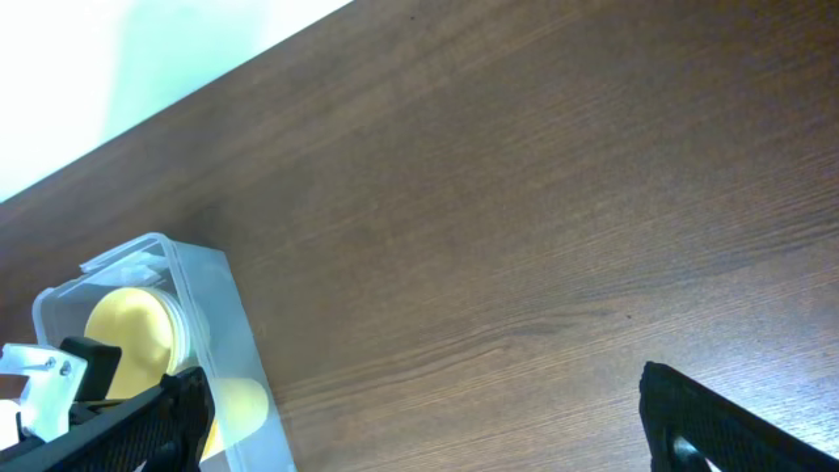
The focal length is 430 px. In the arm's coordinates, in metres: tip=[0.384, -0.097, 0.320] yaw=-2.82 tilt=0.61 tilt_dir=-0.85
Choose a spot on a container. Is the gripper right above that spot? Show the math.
Container: at (209, 315)
Where the gripper would land: (504, 312)
Error right in the image ≈ -0.285 m
Error up in the image ≈ -0.007 m
Image right, in the arm's axes = (cos(yaw), sin(yaw)) = (cos(-2.82), sin(-2.82)) = (-0.949, -0.316)
Image up, in the arm's axes = (-sin(yaw), cos(yaw)) = (0.316, -0.949)
Move = error right · image right + error up · image up = -0.285 · (-0.949, -0.316) + (-0.007) · (0.316, -0.949) = (0.268, 0.097) m
Goal = tip + move = (0.384, -0.097) + (0.268, 0.097) = (0.652, 0.000) m
Length of the move = √(0.268² + 0.097²) = 0.285 m
Lined up (within 0.02 m)? 0.285 ≥ 0.02, so no
